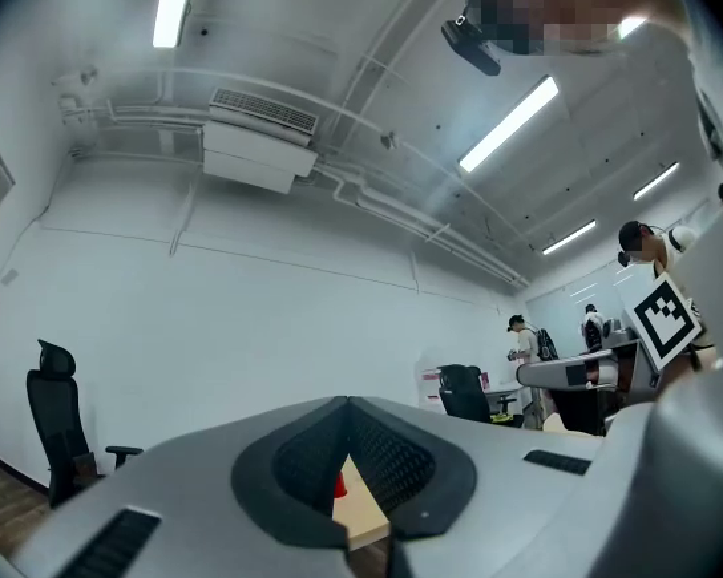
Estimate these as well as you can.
1. Depth estimate for the spot at (407, 214), please. Roughly is fine. Reply in plain English.
The distance between the lens and the spot at (407, 214) is 234cm.
2. Depth estimate for the spot at (270, 291), please. Roughly is fine. Reply in plain English.
The distance between the lens and the spot at (270, 291) is 155cm.
3. Depth estimate for the spot at (371, 323), please. Roughly is fine. Reply in plain English.
The distance between the lens and the spot at (371, 323) is 196cm.
4. Depth estimate for the spot at (380, 283), please. Roughly is fine. Reply in plain English.
The distance between the lens and the spot at (380, 283) is 227cm.
5. Depth estimate for the spot at (517, 314), please. Roughly is fine. Reply in plain English.
The distance between the lens and the spot at (517, 314) is 449cm.
6. Depth estimate for the spot at (526, 350), please. Roughly is fine. Reply in plain English.
The distance between the lens and the spot at (526, 350) is 214cm.
